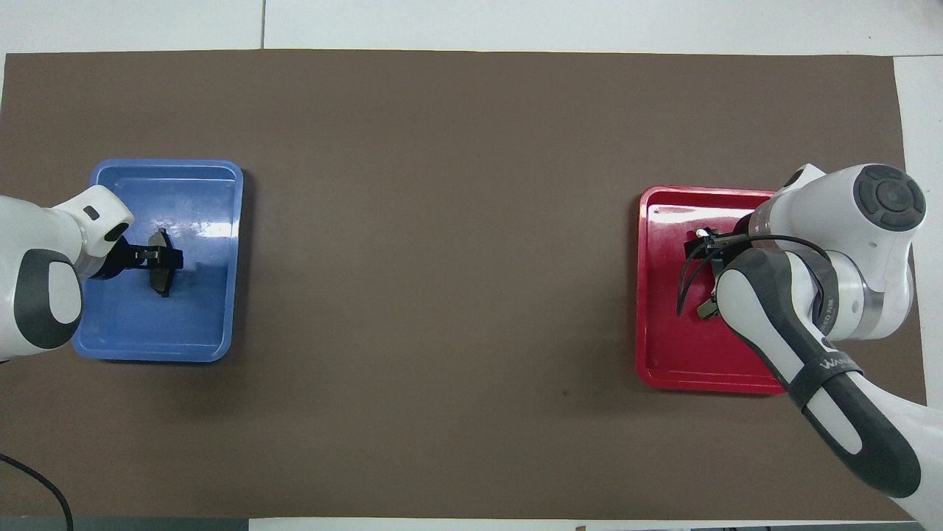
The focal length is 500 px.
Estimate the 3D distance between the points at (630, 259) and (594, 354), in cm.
17.1
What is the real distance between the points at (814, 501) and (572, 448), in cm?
39.7
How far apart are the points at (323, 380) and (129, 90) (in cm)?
61.5
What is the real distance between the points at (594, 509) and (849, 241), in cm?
55.1
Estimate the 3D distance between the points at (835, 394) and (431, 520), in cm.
61.9
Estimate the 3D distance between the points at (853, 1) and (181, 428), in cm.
138.5
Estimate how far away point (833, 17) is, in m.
0.916
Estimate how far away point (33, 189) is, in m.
0.878
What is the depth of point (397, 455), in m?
0.822
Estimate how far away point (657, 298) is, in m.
0.847
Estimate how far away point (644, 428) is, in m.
0.831
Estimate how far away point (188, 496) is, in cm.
81.0
